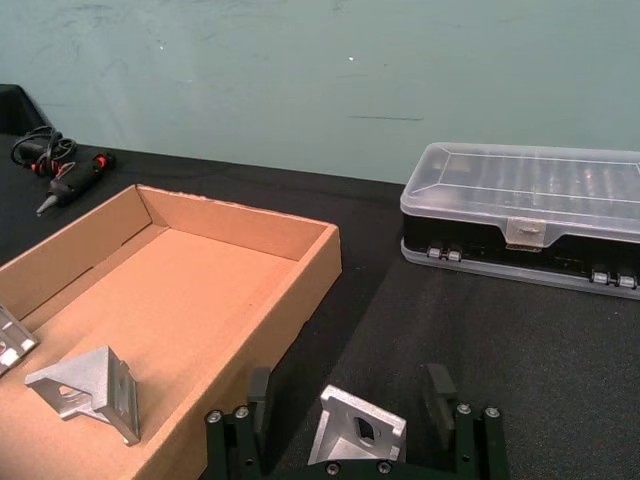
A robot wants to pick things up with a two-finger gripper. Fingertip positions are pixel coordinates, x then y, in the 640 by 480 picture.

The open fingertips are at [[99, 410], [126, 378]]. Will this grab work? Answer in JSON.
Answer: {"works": false, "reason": "too_narrow"}

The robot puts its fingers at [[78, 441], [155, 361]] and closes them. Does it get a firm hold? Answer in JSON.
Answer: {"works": true}

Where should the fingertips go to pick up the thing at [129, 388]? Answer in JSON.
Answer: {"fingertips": [[76, 437], [144, 357]]}

